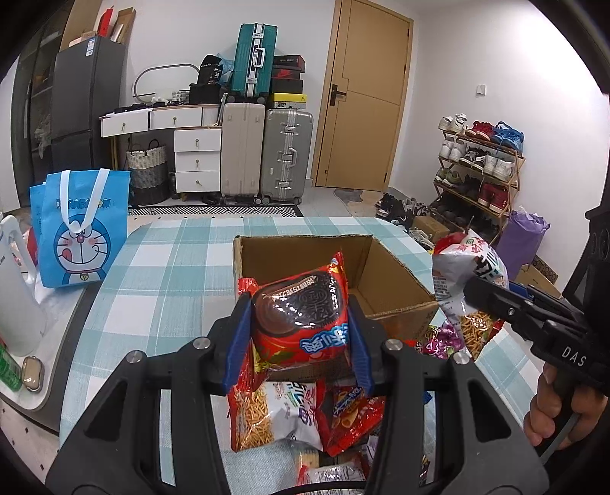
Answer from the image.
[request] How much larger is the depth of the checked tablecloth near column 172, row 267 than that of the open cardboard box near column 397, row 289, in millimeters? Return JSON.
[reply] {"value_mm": 93}
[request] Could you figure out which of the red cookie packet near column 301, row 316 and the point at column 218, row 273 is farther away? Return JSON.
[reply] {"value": "point at column 218, row 273"}
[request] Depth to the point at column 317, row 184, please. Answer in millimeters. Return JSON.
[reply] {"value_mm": 2377}
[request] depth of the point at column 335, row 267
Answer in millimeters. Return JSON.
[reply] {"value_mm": 117}
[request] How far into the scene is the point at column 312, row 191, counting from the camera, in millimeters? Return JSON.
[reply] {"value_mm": 2237}
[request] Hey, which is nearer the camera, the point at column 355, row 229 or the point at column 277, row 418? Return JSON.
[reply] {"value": "point at column 277, row 418"}
